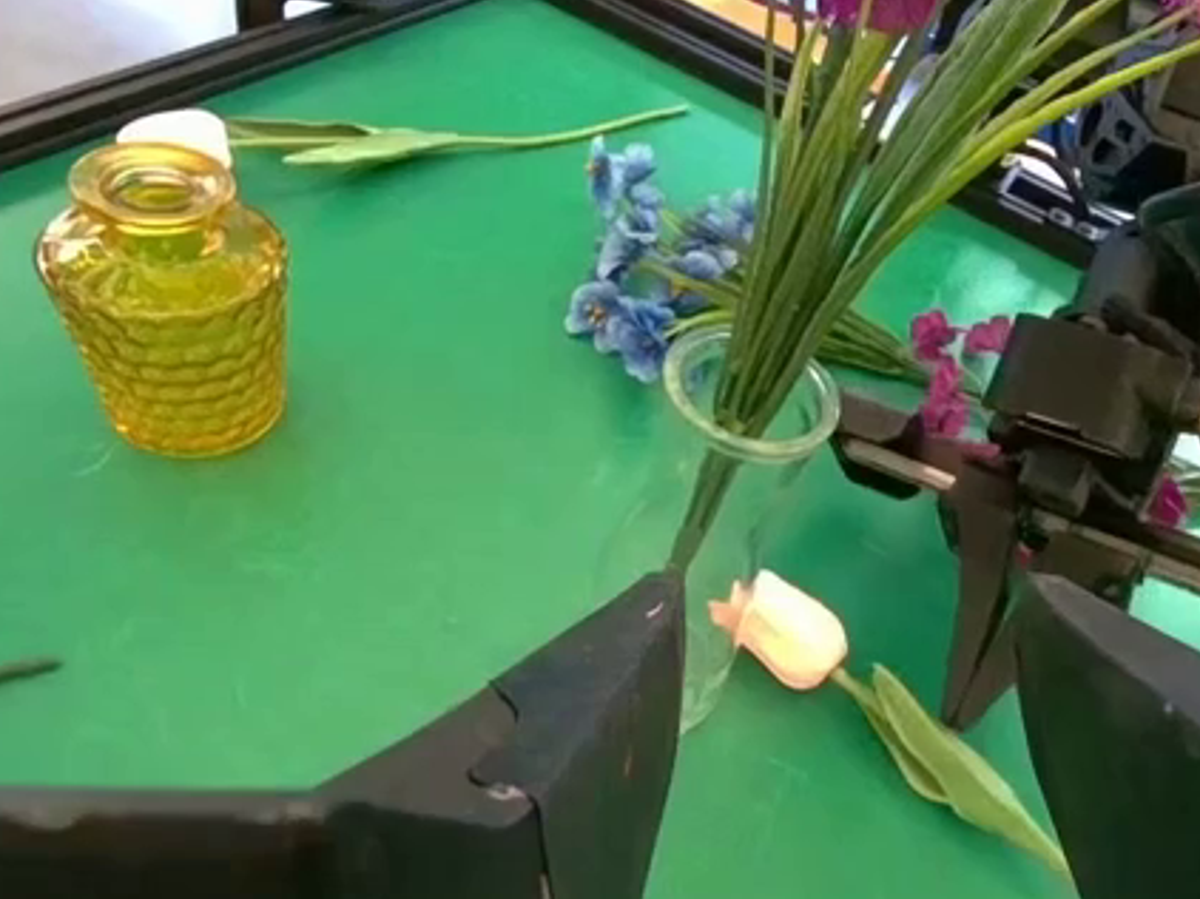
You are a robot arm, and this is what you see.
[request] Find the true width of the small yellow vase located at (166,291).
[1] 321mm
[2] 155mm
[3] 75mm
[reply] [3]
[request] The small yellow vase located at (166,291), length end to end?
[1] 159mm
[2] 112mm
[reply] [2]
